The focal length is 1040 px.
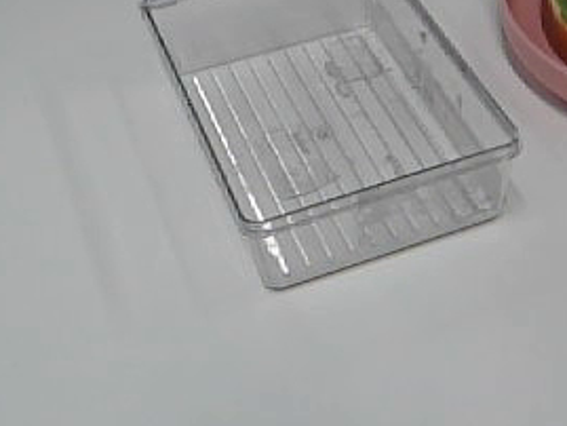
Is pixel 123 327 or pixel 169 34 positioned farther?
pixel 169 34

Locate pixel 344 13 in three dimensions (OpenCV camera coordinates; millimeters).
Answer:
(36, -115, 609)

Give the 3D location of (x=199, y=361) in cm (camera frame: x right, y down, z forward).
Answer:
(-3.6, 6.4, 45.4)

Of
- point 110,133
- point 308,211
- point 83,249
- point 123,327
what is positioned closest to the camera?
point 308,211

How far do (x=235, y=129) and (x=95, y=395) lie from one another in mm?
175

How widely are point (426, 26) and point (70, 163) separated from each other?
19.5 cm

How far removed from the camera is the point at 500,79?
571mm

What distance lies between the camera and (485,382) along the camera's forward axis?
0.43 metres

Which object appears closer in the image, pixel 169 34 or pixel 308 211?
pixel 308 211

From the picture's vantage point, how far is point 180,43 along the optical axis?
23.12 inches

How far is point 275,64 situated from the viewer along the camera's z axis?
0.60 meters

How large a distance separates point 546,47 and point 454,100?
0.280 feet

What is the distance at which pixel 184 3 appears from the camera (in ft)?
1.88

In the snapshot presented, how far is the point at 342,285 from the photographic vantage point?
47.6cm

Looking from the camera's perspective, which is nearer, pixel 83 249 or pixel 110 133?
pixel 83 249

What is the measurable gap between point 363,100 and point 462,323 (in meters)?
0.16

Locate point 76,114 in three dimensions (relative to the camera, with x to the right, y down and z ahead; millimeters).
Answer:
(-110, -52, 584)

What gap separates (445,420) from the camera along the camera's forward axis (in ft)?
1.37

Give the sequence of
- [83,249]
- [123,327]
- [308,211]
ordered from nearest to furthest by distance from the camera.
[308,211], [123,327], [83,249]

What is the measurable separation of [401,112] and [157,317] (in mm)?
177

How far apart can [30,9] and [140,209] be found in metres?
0.20

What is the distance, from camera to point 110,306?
48.3 centimetres

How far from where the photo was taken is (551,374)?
427 millimetres
